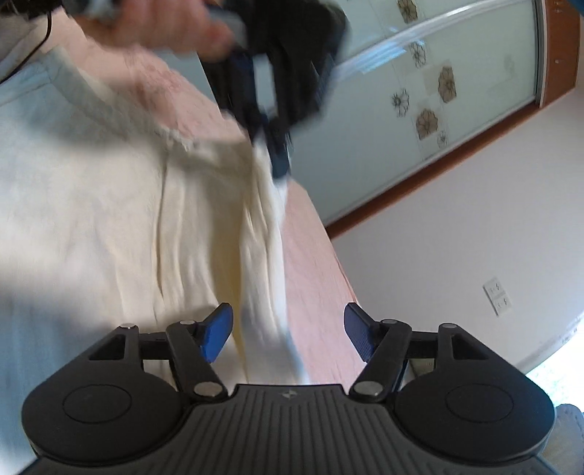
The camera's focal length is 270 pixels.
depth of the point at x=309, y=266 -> About 45.9 cm.
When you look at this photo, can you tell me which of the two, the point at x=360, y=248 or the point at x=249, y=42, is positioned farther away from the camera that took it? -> The point at x=360, y=248.
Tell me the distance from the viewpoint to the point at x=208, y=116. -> About 37.3 cm.
